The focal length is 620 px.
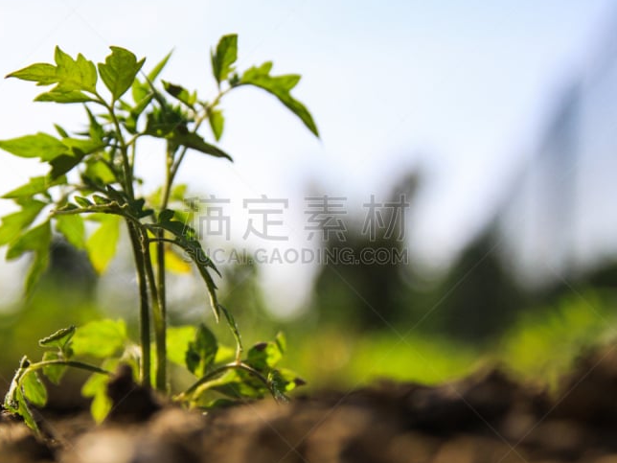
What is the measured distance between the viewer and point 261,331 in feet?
11.7

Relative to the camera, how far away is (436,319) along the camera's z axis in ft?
29.3

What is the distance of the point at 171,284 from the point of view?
278 centimetres

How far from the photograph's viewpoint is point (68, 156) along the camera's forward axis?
1045 millimetres

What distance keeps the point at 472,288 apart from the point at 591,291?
13.6 ft

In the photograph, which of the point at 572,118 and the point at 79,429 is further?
the point at 572,118

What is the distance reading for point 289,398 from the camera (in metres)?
1.11

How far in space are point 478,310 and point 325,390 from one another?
6949mm

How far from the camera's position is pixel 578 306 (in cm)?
441

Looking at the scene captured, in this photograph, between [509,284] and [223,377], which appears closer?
[223,377]

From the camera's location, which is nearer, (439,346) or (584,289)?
(584,289)

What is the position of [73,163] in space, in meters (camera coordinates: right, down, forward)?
(-0.40, -0.12, 1.05)

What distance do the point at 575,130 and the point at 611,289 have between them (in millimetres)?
1566

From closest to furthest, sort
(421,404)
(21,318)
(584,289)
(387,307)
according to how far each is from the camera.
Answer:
(421,404) < (21,318) < (584,289) < (387,307)

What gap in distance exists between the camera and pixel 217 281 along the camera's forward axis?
2.76m

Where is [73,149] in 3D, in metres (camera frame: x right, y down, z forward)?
(-0.41, -0.14, 1.06)

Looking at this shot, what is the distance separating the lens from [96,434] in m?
0.71

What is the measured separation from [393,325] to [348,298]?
1354mm

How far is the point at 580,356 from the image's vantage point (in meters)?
1.29

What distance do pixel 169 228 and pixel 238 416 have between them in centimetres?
32

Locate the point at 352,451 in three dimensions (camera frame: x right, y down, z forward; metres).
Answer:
(0.04, 0.22, 0.63)

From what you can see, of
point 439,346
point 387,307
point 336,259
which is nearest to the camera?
point 336,259

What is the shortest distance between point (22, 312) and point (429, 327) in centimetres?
633
